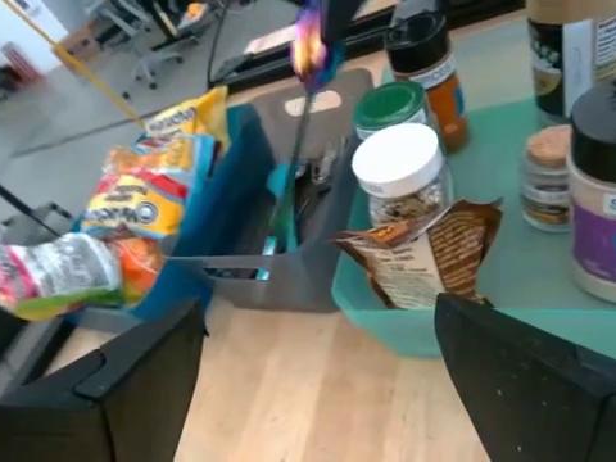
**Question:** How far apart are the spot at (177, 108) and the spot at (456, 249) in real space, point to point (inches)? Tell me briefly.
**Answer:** Going straight from the spot at (177, 108) to the spot at (456, 249) covers 14.2 in.

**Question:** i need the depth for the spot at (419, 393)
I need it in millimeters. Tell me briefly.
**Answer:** The distance from the camera to the spot at (419, 393) is 242 mm.

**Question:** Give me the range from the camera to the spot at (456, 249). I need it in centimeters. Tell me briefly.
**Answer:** The spot at (456, 249) appears at a camera distance of 18.6 cm.

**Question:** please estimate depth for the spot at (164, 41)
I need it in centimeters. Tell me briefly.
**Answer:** The depth of the spot at (164, 41) is 418.5 cm.

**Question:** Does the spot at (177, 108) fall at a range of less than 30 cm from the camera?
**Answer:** No

